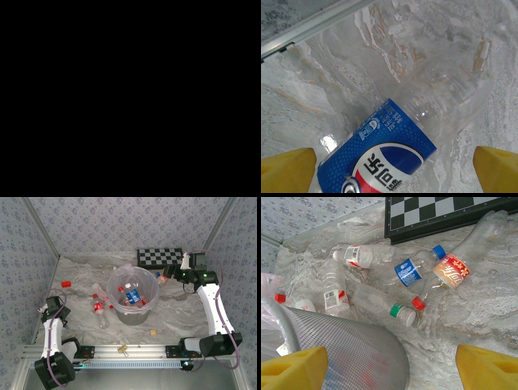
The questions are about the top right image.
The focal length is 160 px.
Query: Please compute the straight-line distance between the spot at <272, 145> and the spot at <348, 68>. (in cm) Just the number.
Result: 11.0
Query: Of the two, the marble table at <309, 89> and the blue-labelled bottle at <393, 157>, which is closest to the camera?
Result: blue-labelled bottle
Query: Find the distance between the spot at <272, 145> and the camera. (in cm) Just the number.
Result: 15.9
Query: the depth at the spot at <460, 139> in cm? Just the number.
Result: 16.4
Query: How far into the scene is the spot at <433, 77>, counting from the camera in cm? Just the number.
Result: 16.9
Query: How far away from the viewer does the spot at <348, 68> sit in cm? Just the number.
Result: 16.7
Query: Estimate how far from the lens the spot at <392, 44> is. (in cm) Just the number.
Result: 17.1
